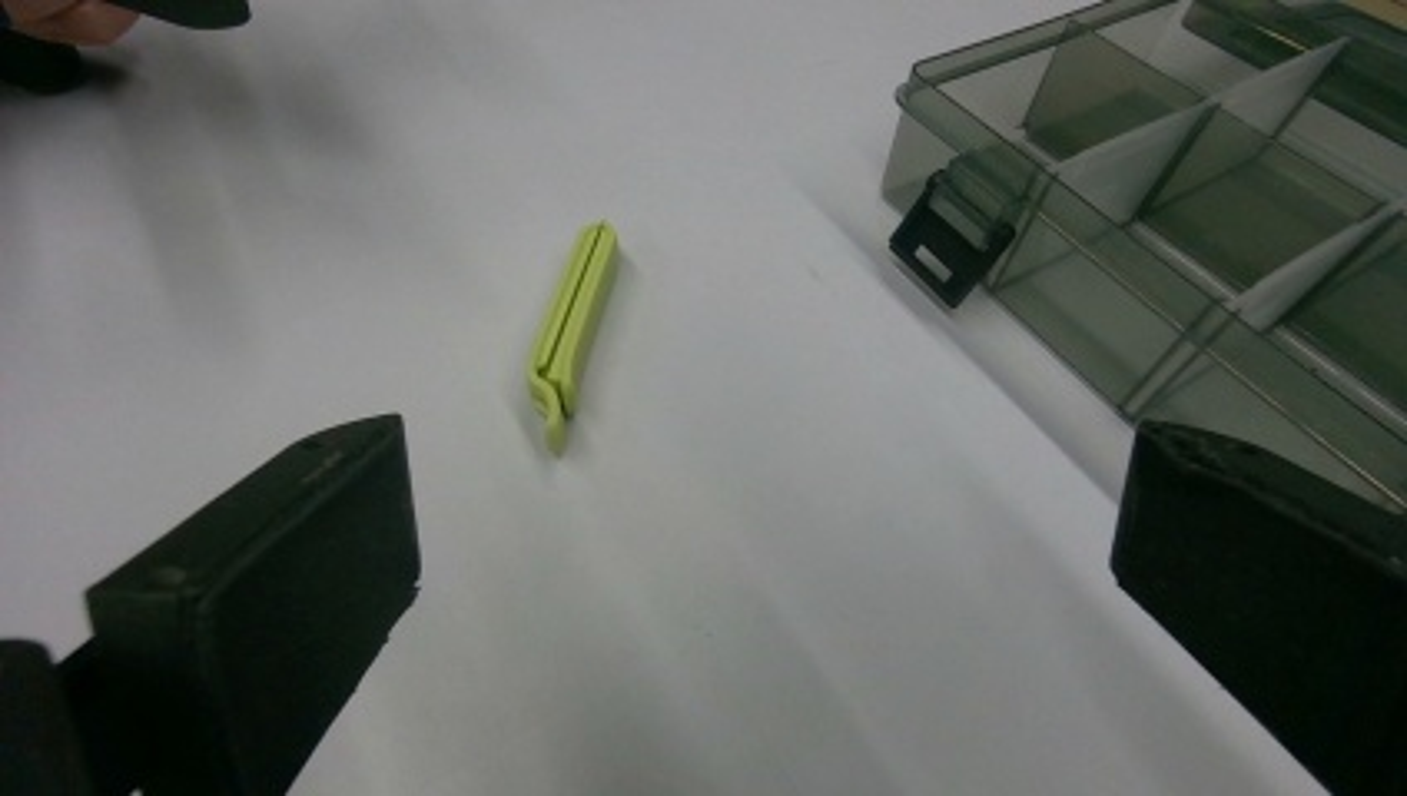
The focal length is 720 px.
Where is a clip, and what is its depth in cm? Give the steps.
Position in the image: (572, 323)
Opposite edges: (541, 326), (592, 340)
Size in the image = √((592 - 541)² + (340 - 326)²) = 53 px
True size ≈ 1.3 cm
Distance = focal length × true size / size in the image = 720 × 1.3 / 53 = 17.7 cm
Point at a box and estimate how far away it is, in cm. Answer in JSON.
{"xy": [1199, 217], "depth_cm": 20.1}
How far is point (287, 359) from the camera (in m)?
0.177
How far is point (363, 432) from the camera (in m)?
0.081
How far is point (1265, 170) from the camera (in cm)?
18.2
